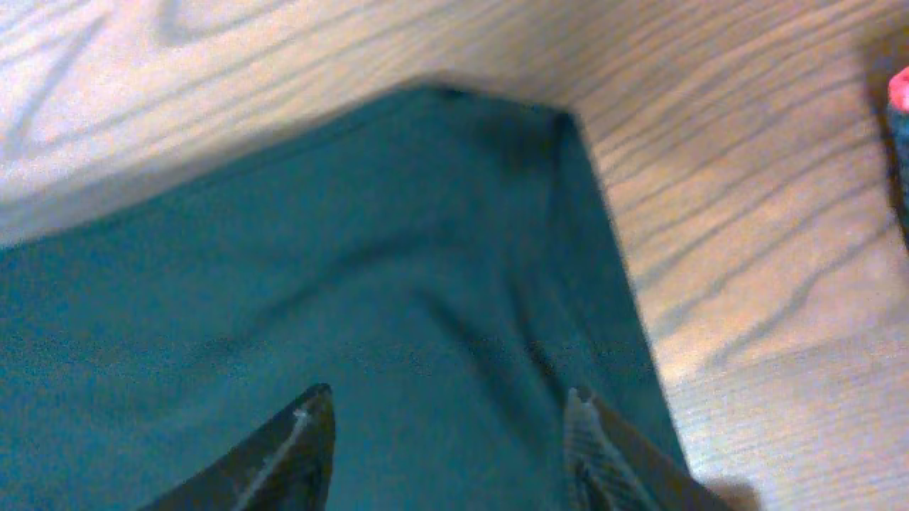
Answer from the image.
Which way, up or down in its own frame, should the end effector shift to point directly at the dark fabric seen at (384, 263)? down
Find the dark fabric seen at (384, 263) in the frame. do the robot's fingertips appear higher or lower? lower
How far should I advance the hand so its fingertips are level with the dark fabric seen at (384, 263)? about 13.1 centimeters
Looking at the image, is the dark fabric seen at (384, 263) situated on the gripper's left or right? left
